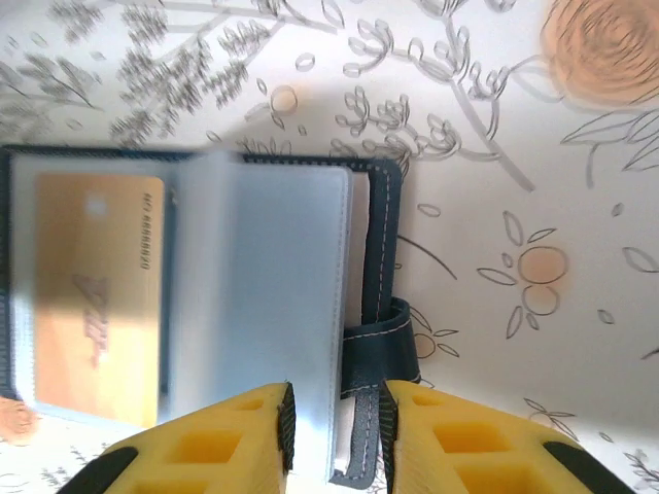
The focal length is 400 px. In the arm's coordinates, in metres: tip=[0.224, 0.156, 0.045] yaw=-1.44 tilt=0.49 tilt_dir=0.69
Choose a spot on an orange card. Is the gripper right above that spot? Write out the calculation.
Orange card: pixel (98, 278)
Spot straight below the gripper: (360, 365)
Error right in the image ≈ -0.092 m
Error up in the image ≈ 0.024 m
Image right, in the arm's axes = (cos(yaw), sin(yaw)) = (cos(-1.44), sin(-1.44)) = (0.130, -0.991)
Image up, in the arm's axes = (-sin(yaw), cos(yaw)) = (0.991, 0.130)
Move = error right * image right + error up * image up = -0.092 * (0.130, -0.991) + 0.024 * (0.991, 0.130) = (0.012, 0.094) m
New position = tip + move = (0.224, 0.156) + (0.012, 0.094) = (0.236, 0.250) m
Length of the move = sqrt(0.012^2 + 0.094^2) = 0.095 m
Lined up (within 0.02 m)? 0.095 >= 0.02, so no
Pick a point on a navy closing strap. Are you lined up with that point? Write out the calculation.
Navy closing strap: pixel (381, 340)
Spot straight below the gripper: (360, 365)
Error right in the image ≈ 0.006 m
Error up in the image ≈ 0.007 m
Image right, in the arm's axes = (cos(yaw), sin(yaw)) = (cos(-1.44), sin(-1.44)) = (0.130, -0.991)
Image up, in the arm's axes = (-sin(yaw), cos(yaw)) = (0.991, 0.130)
Move = error right * image right + error up * image up = 0.006 * (0.130, -0.991) + 0.007 * (0.991, 0.130) = (0.008, -0.005) m
New position = tip + move = (0.224, 0.156) + (0.008, -0.005) = (0.232, 0.151) m
Length of the move = sqrt(0.008^2 + (-0.005)^2) = 0.009 m
Lined up (within 0.02 m)? 0.009 < 0.02, so yes
